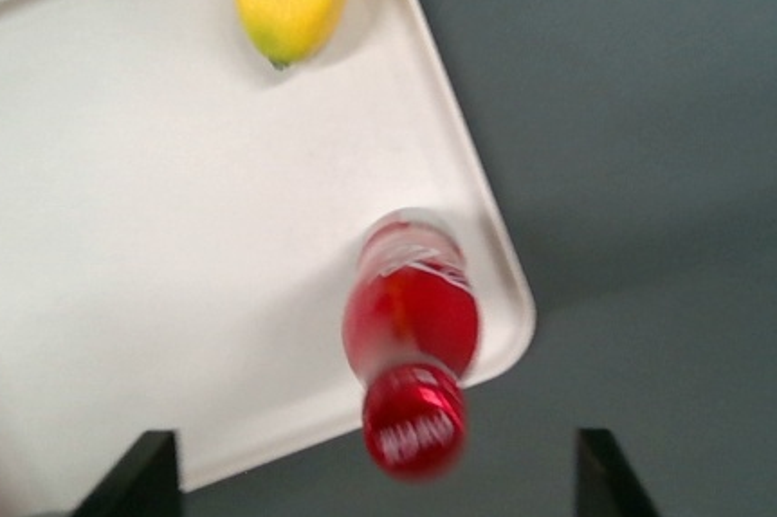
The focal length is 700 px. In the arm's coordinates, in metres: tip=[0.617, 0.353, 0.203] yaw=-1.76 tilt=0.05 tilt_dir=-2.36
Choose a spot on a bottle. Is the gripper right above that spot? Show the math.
Bottle: at (411, 308)
Going straight down, the gripper lands at: (374, 366)
Gap right in the image ≈ 0.013 m
Gap up in the image ≈ 0.003 m
Image right, in the arm's axes = (cos(yaw), sin(yaw)) = (cos(-1.76), sin(-1.76)) = (-0.188, -0.982)
Image up, in the arm's axes = (-sin(yaw), cos(yaw)) = (0.982, -0.188)
Move = gap right · image right + gap up · image up = 0.013 · (-0.188, -0.982) + 0.003 · (0.982, -0.188) = (0.001, -0.013) m
Goal = tip + move = (0.617, 0.353) + (0.001, -0.013) = (0.618, 0.340) m
Distance to move = √(0.001² + (-0.013)²) = 0.013 m
Lined up (within 0.02 m)? 0.013 < 0.02, so yes
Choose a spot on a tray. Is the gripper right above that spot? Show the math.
Tray: at (100, 218)
Going straight down, the gripper lands at: (374, 366)
Gap right in the image ≈ -0.146 m
Gap up in the image ≈ 0.018 m
Image right, in the arm's axes = (cos(yaw), sin(yaw)) = (cos(-1.76), sin(-1.76)) = (-0.188, -0.982)
Image up, in the arm's axes = (-sin(yaw), cos(yaw)) = (0.982, -0.188)
Move = gap right · image right + gap up · image up = -0.146 · (-0.188, -0.982) + 0.018 · (0.982, -0.188) = (0.045, 0.140) m
Goal = tip + move = (0.617, 0.353) + (0.045, 0.140) = (0.662, 0.493) m
Distance to move = √(0.045² + 0.140²) = 0.147 m
Lined up (within 0.02 m)? 0.147 ≥ 0.02, so no
